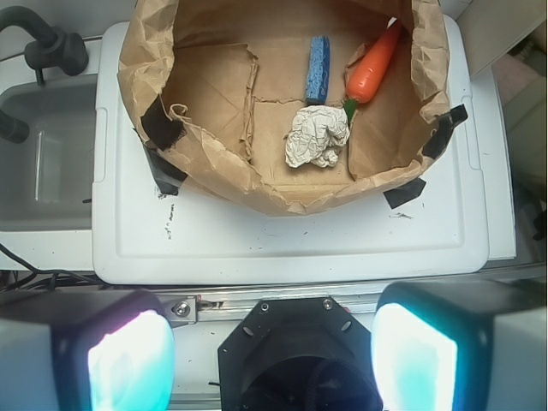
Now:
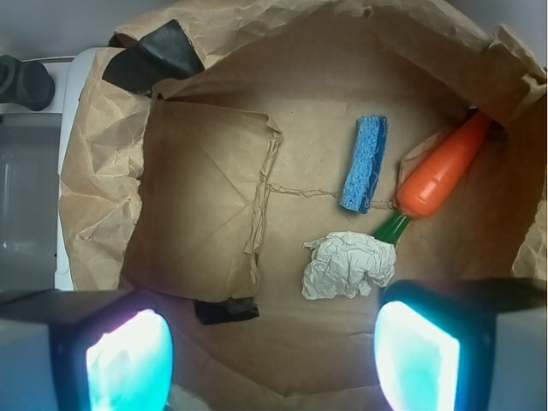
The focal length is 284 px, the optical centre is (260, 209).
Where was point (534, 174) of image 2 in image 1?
[411, 23]
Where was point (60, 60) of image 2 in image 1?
[92, 39]
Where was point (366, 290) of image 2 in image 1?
[334, 157]
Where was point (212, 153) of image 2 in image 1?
[211, 80]
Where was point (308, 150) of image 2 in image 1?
[279, 71]
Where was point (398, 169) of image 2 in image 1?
[344, 77]
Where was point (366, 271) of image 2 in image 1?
[326, 127]
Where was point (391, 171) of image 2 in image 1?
[340, 80]
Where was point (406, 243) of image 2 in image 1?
[359, 125]
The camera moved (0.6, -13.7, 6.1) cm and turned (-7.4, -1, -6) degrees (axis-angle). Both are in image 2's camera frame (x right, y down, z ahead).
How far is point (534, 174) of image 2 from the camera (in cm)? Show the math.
Same point in image 1: (411, 23)
Lens distortion: too large to triangulate
Estimated depth: about 11.9 cm
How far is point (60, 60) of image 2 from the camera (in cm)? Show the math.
Same point in image 1: (92, 39)
Lens distortion: too large to triangulate
Estimated depth: about 23.9 cm
